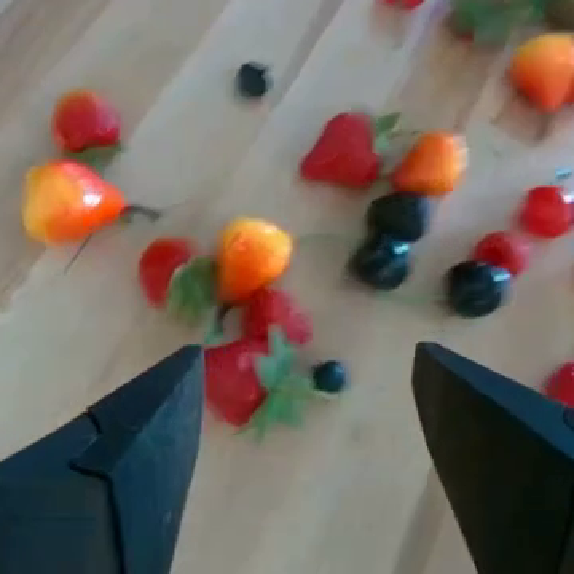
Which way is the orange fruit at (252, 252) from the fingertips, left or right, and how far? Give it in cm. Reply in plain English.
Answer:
Laterally, the orange fruit at (252, 252) lies away from the gripper tips by 1.8 centimetres to the left.
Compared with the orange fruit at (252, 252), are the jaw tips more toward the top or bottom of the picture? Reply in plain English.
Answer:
The jaw tips are nearer the bottom of the picture than the orange fruit at (252, 252).
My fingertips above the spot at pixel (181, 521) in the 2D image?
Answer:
Yes.
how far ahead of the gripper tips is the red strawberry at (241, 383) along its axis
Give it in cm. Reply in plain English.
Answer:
Moving straight along its axis, the tool tip reaches the level of the red strawberry at (241, 383) after 5.7 centimetres.
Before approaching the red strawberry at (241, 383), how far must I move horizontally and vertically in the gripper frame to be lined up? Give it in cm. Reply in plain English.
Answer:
To line the gripper up with the red strawberry at (241, 383) in its own frame, it should move 2.1 centimetres to the left and 3.7 centimetres down.
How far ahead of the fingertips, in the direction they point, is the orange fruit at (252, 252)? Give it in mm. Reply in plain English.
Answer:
Only counting the approach direction, the orange fruit at (252, 252) is forward of the fingertip plane by 89 millimetres.
